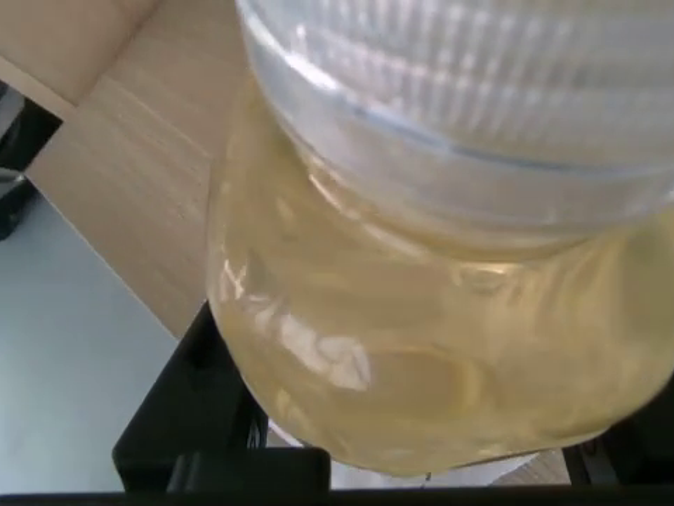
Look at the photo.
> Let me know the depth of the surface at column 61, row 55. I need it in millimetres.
474 mm
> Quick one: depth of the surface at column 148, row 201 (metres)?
0.372 m
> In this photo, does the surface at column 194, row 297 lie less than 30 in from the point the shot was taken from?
yes
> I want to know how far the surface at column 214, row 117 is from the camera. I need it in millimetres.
384 mm
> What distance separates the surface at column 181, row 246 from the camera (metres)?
0.341 m
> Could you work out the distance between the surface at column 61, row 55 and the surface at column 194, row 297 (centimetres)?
33.1 cm
